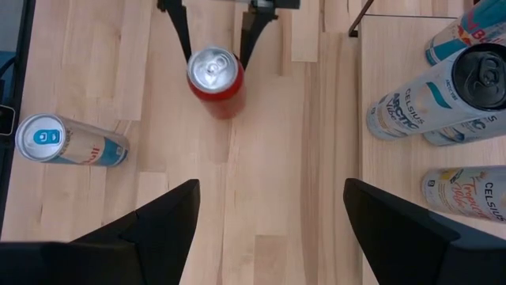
Prompt: If the image were flipped top to bottom before planning, on which side, left or right, would the pale can seen at (464, 190) appear?
Response: right

Prompt: Relative to the blue-topped can seen at (478, 28), does the gripper go away from or toward it when sliding slightly right in the camera's view?
Response: toward

Prompt: Suppose a hand presses on the camera-view left side of the pale can seen at (464, 190) and shoves it sideways; will the pale can seen at (464, 190) go away from the gripper or toward the gripper?
Response: away from the gripper

